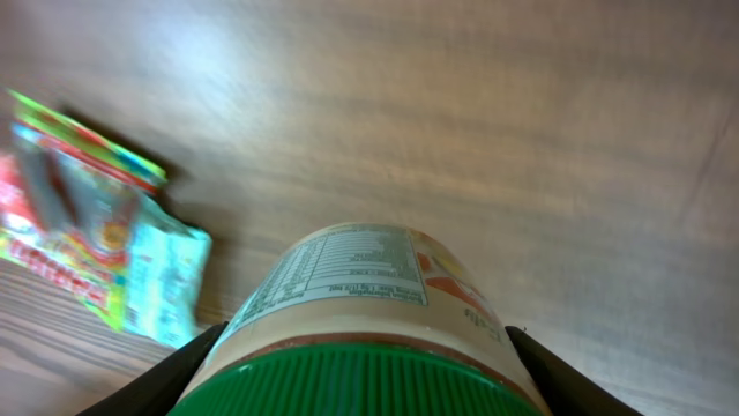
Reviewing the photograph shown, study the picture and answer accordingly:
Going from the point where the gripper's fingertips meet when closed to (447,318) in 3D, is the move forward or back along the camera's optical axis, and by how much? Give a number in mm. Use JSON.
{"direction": "back", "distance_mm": 33}

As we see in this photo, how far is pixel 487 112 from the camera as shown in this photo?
0.912ft

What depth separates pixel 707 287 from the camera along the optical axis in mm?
272

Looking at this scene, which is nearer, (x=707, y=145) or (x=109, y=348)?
(x=707, y=145)

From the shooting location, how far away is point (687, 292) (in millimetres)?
274

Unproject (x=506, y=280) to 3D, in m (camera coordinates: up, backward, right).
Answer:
(-0.058, -0.295, 0.111)

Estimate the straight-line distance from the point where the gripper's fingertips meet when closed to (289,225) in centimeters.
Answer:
23.3

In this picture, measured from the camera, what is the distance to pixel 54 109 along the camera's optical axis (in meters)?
0.34

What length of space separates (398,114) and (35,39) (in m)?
0.33

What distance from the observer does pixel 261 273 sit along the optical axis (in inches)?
12.97

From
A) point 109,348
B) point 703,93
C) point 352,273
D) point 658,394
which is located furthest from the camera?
point 109,348

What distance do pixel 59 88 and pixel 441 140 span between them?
343 millimetres

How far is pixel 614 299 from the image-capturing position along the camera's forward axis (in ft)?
0.93

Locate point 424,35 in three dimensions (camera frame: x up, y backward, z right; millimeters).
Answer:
(128, -277, 44)

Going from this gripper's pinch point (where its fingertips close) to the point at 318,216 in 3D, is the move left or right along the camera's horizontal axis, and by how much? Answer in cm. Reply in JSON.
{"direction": "left", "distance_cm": 3.9}

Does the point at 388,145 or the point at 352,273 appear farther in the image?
the point at 388,145

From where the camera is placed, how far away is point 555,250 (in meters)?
0.28

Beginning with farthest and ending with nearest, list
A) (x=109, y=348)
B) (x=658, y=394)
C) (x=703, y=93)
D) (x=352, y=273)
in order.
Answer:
(x=109, y=348), (x=658, y=394), (x=703, y=93), (x=352, y=273)

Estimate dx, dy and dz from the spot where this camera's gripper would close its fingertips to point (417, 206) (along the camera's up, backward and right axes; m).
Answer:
(0.035, -0.203, 0.041)

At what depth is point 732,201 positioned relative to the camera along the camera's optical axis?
260 mm

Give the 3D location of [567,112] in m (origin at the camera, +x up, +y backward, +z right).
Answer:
(0.068, -0.269, 0.146)

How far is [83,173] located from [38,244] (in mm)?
87

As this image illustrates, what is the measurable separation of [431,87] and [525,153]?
0.283 ft

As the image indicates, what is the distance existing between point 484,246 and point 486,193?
0.138ft

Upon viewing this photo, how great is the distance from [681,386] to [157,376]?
37.2 cm

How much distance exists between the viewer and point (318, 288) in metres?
0.07

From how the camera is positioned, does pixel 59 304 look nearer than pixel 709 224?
No
